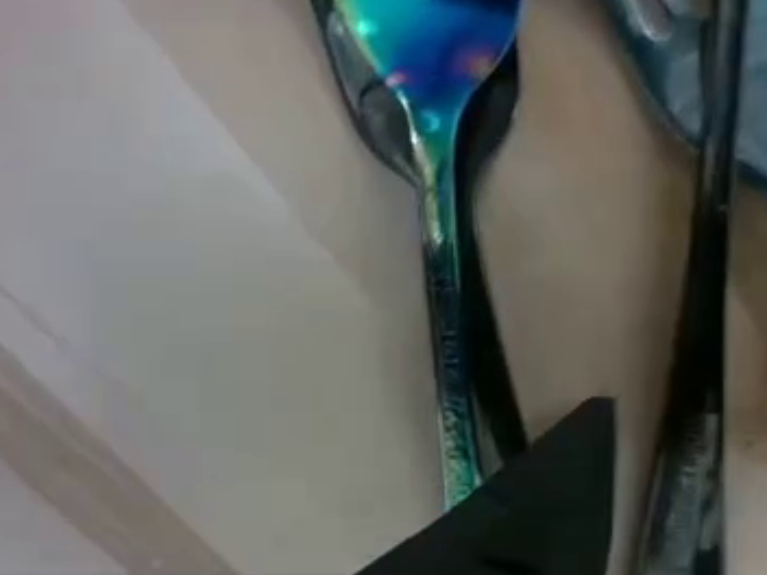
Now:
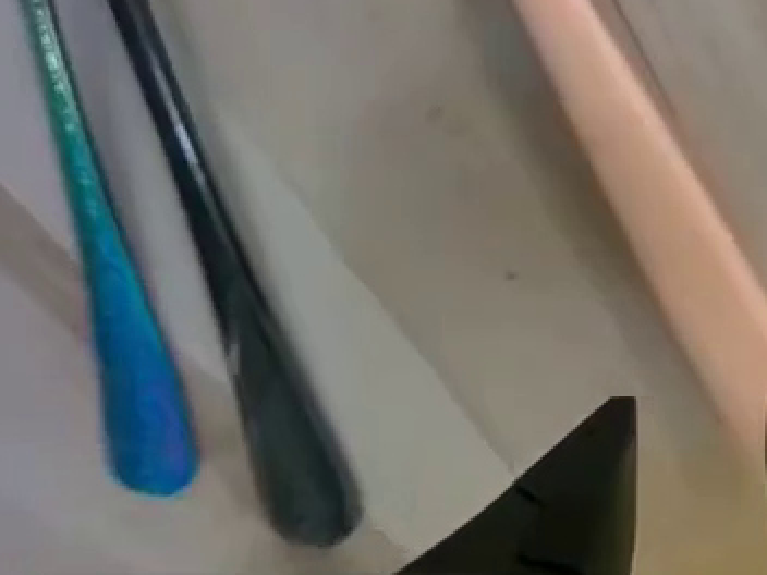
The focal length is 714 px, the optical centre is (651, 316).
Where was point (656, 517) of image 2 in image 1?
out of view
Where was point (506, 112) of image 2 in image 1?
out of view
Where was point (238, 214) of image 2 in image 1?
out of view
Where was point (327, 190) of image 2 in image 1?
hidden
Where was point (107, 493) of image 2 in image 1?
out of view
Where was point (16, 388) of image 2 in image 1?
out of view
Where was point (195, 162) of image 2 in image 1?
hidden
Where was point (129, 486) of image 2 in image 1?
out of view
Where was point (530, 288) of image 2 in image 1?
out of view
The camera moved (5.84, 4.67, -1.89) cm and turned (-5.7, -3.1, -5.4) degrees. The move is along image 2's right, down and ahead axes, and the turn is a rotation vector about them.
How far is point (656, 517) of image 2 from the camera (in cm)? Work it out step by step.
In image 1: out of view, so can't triangulate
Depth by eye ~ 16.5 cm
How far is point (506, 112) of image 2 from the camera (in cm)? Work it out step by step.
In image 1: out of view, so can't triangulate
Depth by eye ~ 13.3 cm
